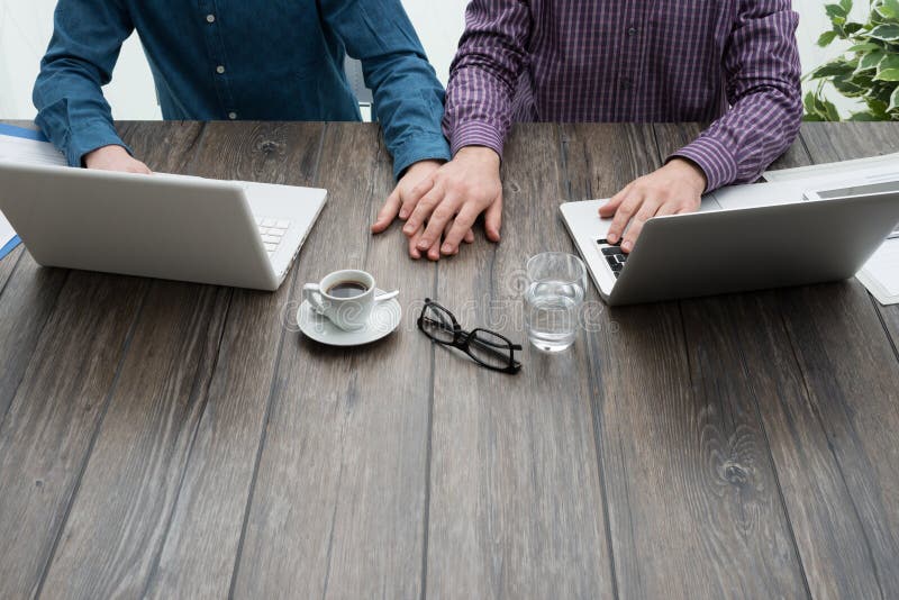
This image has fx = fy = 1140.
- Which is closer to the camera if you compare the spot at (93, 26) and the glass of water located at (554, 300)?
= glass of water located at (554, 300)
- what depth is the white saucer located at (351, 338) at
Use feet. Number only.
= 4
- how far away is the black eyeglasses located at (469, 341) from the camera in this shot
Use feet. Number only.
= 4
